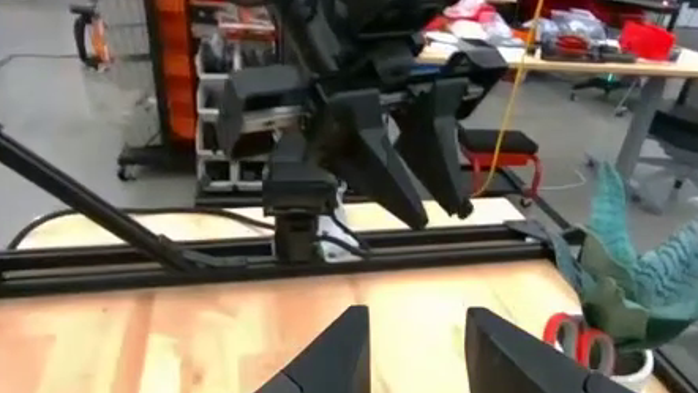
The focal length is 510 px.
Q1. What is the two-direction offset between the gripper axis and the red-handled scissors?
Options: 158 millimeters left; 156 millimeters down | 158 millimeters right; 156 millimeters down | 158 millimeters left; 156 millimeters up | 158 millimeters right; 156 millimeters up
A1. 158 millimeters right; 156 millimeters down

Q2. Approach-axis distance from fingertips to the red-handled scissors, please.
Options: 425 millimeters | 76 millimeters | 135 millimeters | 239 millimeters
A2. 239 millimeters

